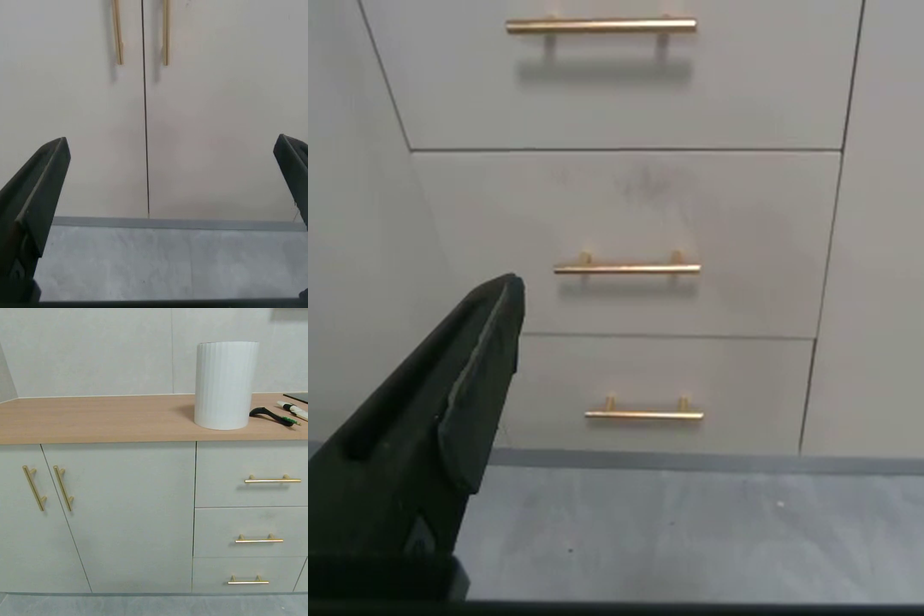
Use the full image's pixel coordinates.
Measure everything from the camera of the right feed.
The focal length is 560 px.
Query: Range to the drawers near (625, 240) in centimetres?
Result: 58.4 cm
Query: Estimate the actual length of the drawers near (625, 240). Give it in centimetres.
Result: 40.3 cm
